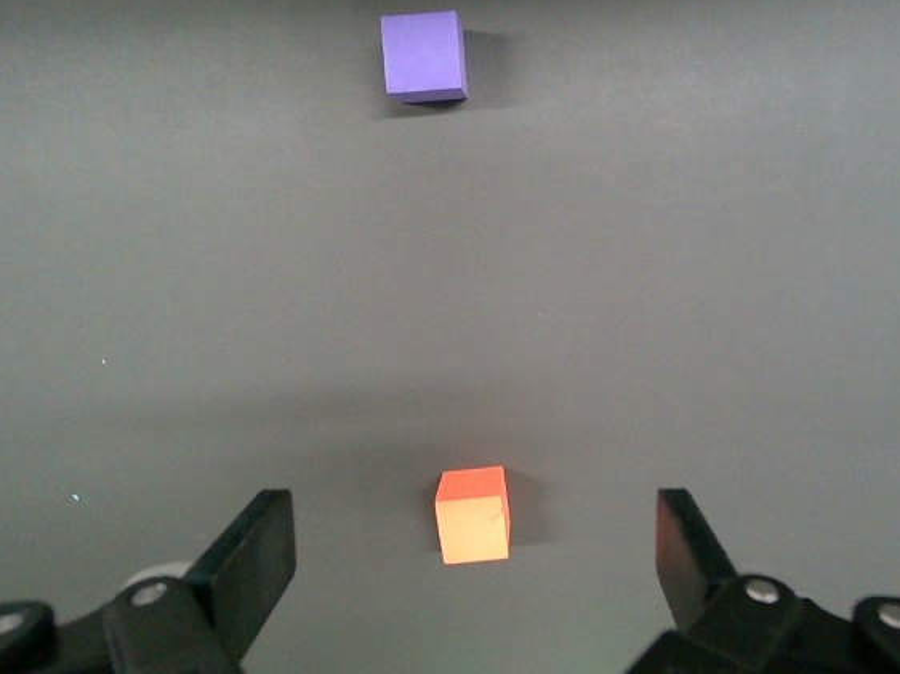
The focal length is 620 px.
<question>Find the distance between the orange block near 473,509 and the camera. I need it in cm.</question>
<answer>55.5 cm</answer>
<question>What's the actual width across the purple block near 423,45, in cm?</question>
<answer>6.3 cm</answer>
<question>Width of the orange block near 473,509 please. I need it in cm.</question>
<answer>6.4 cm</answer>
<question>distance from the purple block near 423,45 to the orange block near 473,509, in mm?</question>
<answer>400 mm</answer>
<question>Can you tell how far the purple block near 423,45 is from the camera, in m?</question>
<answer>0.495 m</answer>
